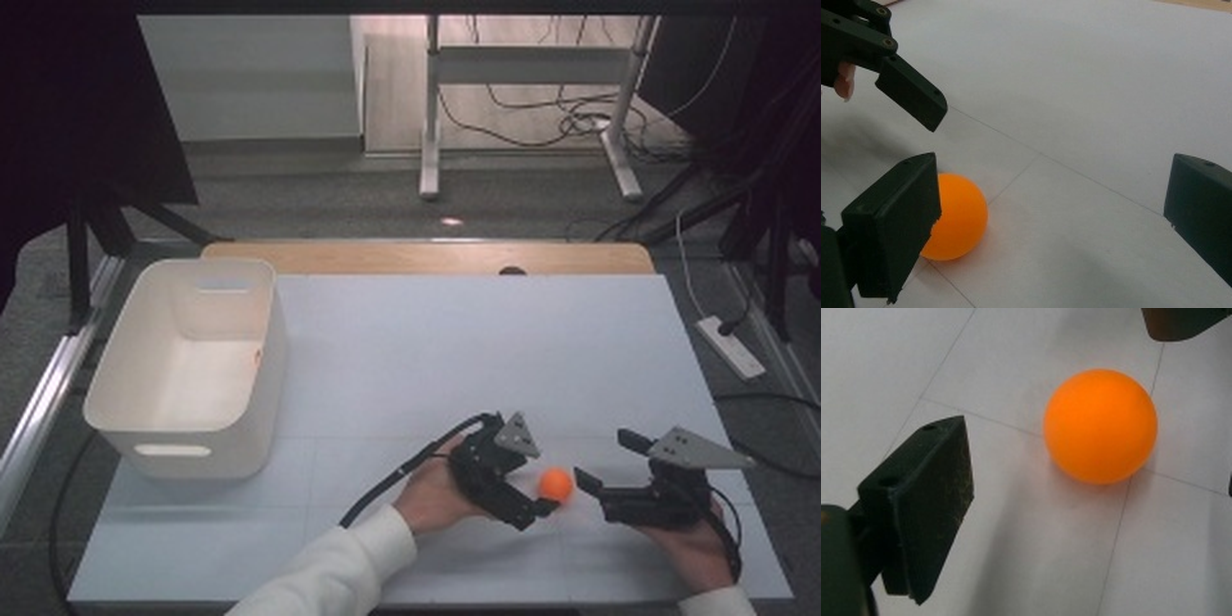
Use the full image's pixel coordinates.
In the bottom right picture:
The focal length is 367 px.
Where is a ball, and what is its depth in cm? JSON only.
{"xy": [1101, 425], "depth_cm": 11.4}
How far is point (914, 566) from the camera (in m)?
0.074
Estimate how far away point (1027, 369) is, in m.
0.164
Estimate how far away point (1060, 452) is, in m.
0.123
